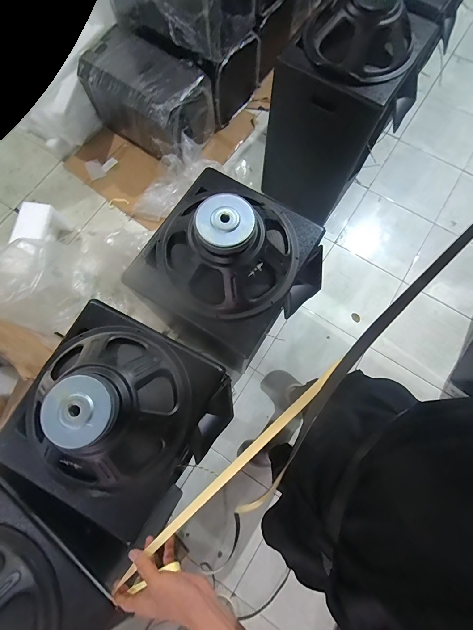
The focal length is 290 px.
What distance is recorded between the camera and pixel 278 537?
45.6 centimetres

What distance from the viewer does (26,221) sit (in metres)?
1.368

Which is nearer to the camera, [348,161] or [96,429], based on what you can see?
[96,429]

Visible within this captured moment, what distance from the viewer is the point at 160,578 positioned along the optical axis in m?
0.397

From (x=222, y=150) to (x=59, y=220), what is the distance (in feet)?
3.153

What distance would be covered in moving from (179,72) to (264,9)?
0.480 metres

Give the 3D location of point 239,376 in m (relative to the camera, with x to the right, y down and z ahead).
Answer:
(0.015, 0.282, 1.336)

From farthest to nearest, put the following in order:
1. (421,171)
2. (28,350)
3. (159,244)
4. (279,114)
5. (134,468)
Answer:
(421,171)
(279,114)
(28,350)
(159,244)
(134,468)

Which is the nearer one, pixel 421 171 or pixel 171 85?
pixel 171 85

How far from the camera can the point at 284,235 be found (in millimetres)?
774

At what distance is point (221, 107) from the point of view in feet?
5.027

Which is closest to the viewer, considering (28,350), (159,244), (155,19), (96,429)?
(96,429)

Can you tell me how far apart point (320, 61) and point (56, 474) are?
4.423 ft

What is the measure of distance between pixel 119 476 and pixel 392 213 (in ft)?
5.513

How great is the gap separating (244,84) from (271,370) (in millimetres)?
1503

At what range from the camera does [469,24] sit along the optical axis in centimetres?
172.3

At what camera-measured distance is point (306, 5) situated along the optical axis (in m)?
1.600

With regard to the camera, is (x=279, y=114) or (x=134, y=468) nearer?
(x=134, y=468)

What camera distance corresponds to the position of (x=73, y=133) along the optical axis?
1529 mm

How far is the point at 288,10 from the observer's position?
1524 millimetres

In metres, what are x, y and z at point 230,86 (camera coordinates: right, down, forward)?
(-0.033, -1.169, 1.489)

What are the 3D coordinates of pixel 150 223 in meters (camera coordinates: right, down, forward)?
(-0.461, -0.492, 1.559)

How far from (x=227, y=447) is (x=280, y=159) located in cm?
129.3
